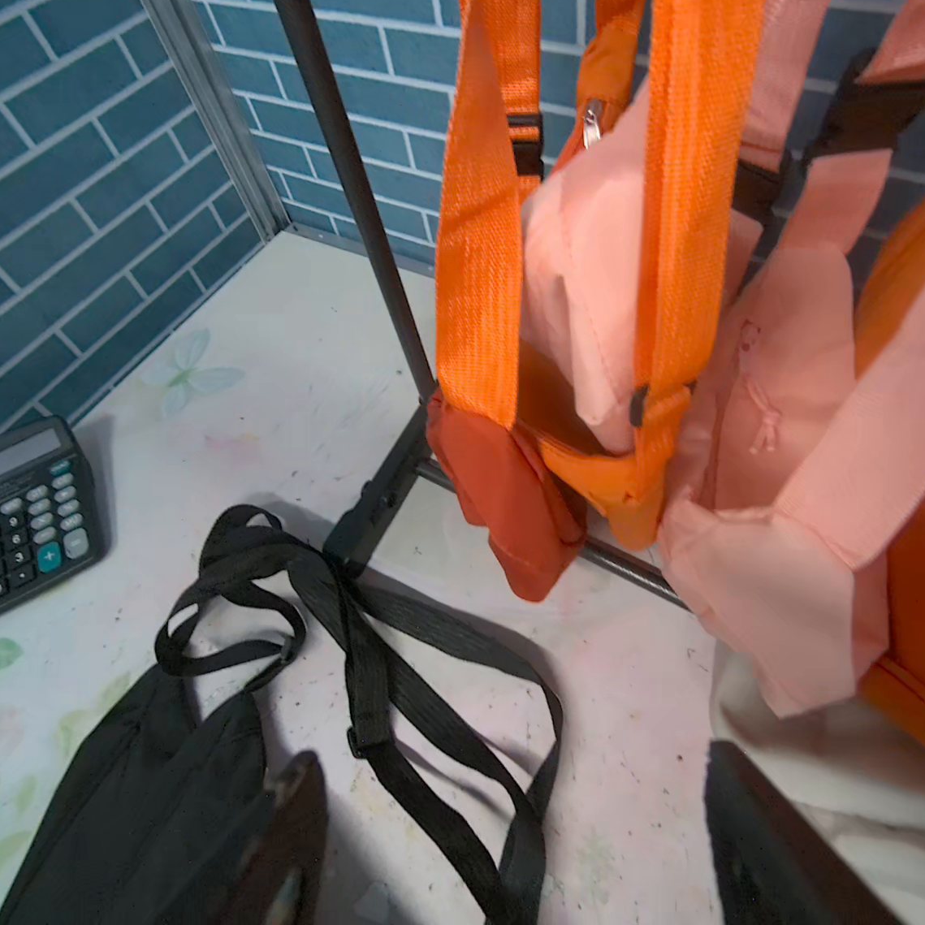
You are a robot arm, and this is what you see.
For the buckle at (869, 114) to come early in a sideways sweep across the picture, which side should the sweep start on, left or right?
right

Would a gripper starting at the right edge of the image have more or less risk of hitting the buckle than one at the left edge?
more

